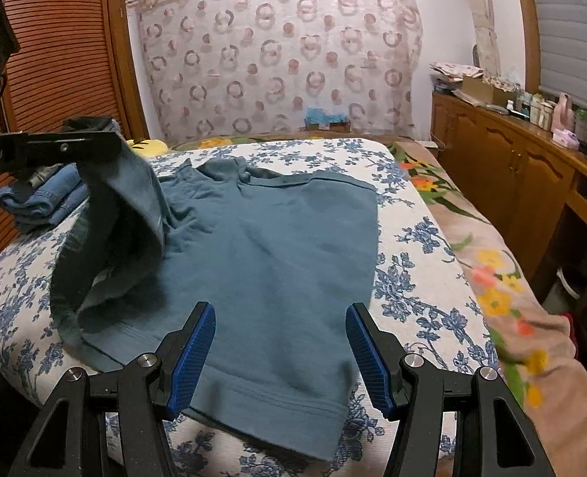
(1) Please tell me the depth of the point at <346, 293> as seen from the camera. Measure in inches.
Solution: 5.3 in
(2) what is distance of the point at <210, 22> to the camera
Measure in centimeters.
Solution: 156.4 cm
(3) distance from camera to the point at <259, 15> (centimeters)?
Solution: 154.4 cm
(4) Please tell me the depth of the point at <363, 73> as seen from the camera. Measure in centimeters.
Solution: 177.2 cm
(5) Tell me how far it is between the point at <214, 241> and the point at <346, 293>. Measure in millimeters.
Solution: 92 mm
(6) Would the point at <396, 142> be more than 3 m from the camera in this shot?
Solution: no
